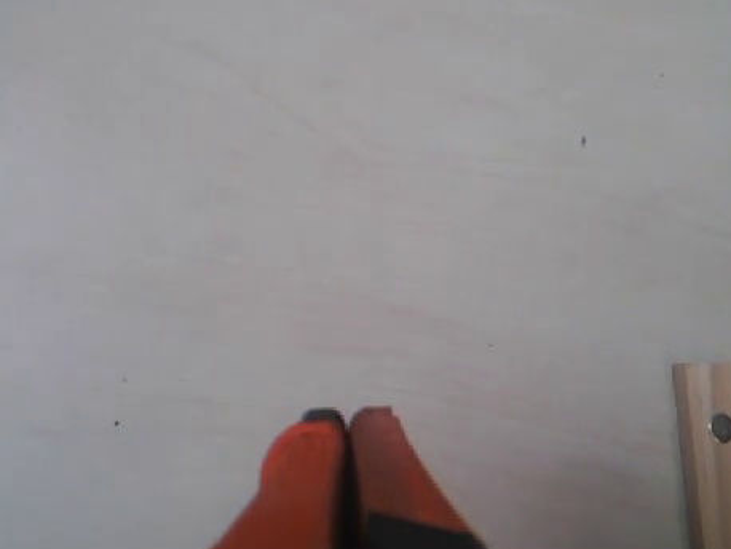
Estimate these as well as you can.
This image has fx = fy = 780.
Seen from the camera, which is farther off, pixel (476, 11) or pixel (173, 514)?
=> Pixel (476, 11)
